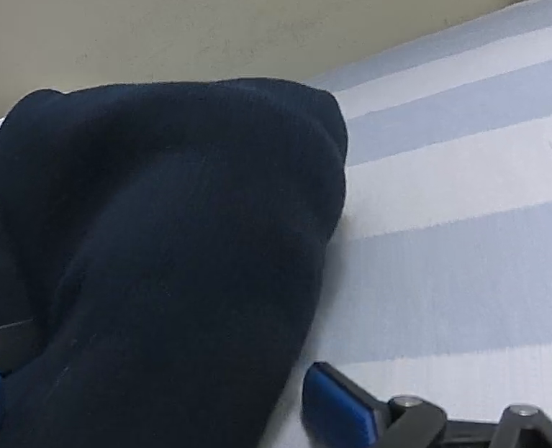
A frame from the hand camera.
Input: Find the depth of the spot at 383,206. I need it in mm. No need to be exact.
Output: approx. 207mm
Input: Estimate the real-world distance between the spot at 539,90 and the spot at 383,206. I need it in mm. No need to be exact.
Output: approx. 95mm
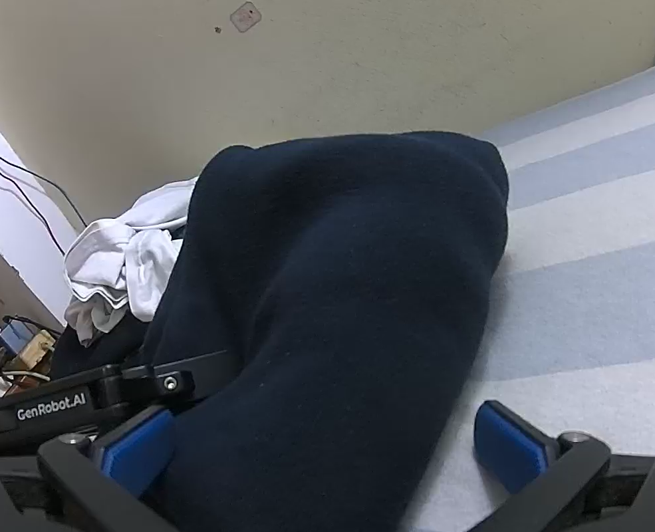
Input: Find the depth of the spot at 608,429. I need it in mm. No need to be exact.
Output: approx. 108mm
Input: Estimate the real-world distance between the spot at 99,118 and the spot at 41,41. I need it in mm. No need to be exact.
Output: approx. 151mm
